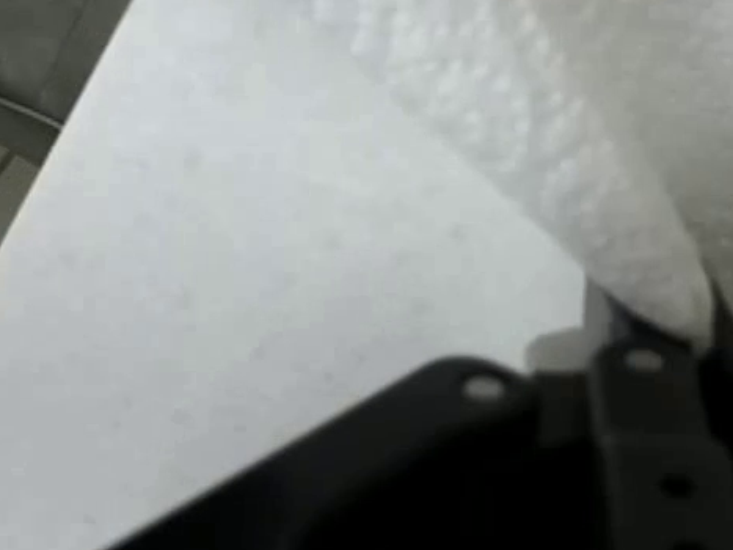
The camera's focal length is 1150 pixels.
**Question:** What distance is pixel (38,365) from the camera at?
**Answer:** 10.0 in

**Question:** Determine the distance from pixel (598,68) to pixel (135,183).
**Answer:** 4.0 in

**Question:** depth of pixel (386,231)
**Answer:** 8.4 in

